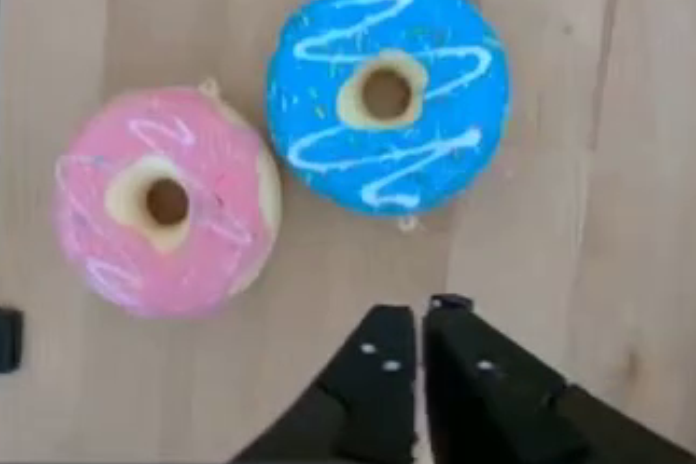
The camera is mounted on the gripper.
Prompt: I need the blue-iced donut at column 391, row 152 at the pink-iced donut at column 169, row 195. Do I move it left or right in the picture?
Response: left

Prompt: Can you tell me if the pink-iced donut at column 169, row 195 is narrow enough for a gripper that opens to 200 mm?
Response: Yep.

